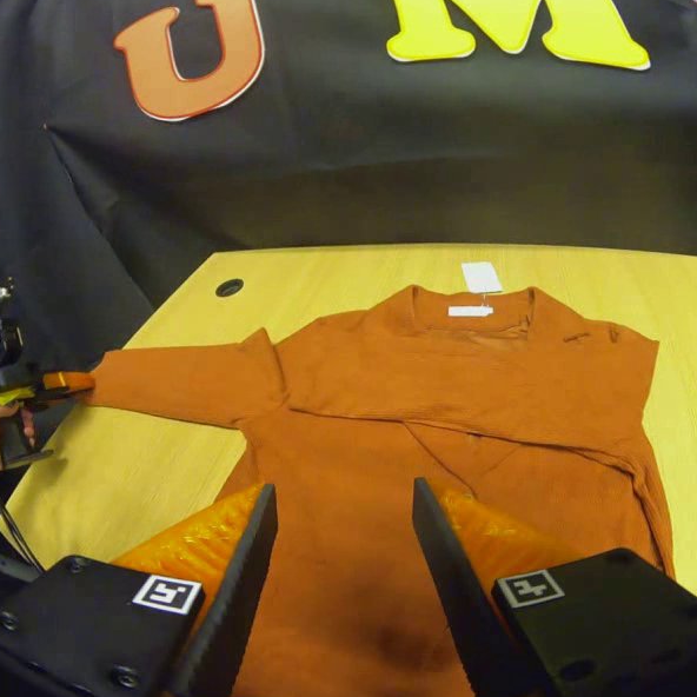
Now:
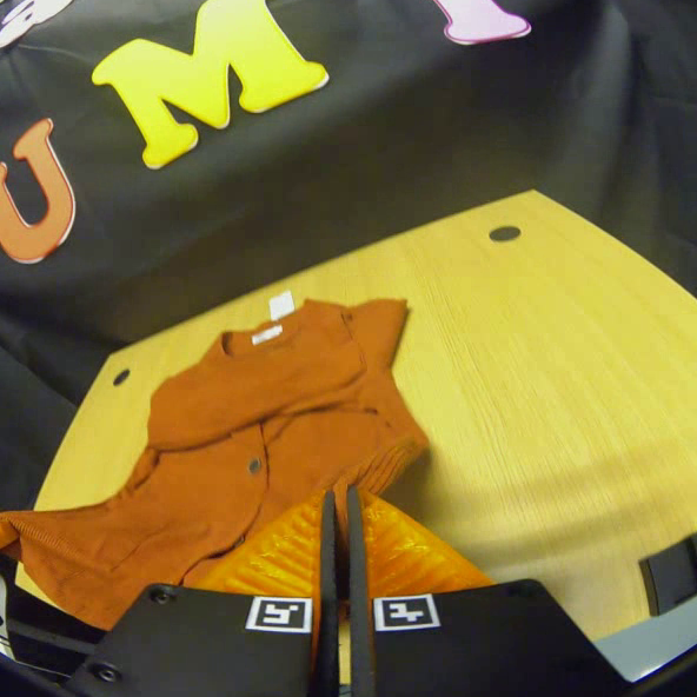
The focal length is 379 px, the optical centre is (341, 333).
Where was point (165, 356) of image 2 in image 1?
[300, 281]
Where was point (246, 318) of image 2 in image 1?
[427, 274]
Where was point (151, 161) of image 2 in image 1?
[397, 52]
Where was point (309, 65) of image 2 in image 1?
[632, 43]
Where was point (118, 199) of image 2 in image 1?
[327, 79]
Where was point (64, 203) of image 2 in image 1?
[246, 63]
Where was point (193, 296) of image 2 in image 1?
[365, 224]
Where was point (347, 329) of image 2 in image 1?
[589, 349]
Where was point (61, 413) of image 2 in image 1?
[131, 308]
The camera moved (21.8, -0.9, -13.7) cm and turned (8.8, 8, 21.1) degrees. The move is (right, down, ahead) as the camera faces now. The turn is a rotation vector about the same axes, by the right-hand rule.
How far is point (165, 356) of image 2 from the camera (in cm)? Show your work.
Same point in image 1: (300, 281)
Lens distortion: too large to triangulate
Depth by eye ~ 75.4 cm
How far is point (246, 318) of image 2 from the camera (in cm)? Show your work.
Same point in image 1: (427, 274)
Lens distortion: too large to triangulate
Depth by eye ~ 73.6 cm
